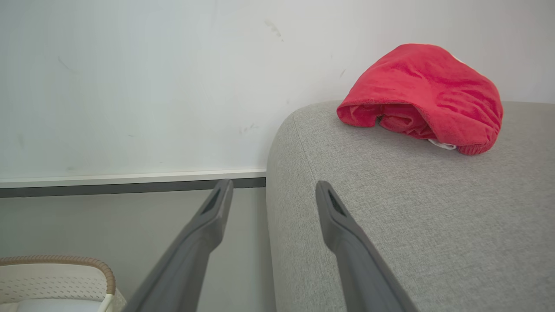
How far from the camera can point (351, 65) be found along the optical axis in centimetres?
47.6

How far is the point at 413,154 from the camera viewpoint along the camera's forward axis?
0.742 feet

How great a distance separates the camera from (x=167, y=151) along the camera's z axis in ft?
1.869

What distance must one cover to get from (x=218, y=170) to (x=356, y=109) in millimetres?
465

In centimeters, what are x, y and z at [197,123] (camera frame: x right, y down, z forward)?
(-19.9, -12.3, 52.7)

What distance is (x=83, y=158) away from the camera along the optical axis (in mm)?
552

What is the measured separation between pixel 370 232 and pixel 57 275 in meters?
0.496

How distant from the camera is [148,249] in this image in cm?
50.6

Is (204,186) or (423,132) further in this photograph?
(204,186)

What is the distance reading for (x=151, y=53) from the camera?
16.46 inches

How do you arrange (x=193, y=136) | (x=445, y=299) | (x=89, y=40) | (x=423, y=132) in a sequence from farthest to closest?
1. (x=193, y=136)
2. (x=89, y=40)
3. (x=423, y=132)
4. (x=445, y=299)

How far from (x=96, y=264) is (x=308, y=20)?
576mm

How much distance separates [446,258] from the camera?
146mm

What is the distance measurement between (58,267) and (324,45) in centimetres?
64.0

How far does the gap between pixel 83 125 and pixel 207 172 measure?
1.030 ft

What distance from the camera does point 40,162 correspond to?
21.32 inches

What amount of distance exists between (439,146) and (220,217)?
0.834 ft

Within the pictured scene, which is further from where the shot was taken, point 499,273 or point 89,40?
point 89,40

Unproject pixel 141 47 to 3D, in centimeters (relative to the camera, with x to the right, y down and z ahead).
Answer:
(-26.8, -24.8, 40.9)

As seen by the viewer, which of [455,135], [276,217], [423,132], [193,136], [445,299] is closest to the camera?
[445,299]

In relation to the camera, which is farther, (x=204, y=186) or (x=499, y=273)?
(x=204, y=186)

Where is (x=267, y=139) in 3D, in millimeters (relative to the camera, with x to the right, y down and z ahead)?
(-25, -91, 579)

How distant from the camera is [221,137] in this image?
0.560 meters
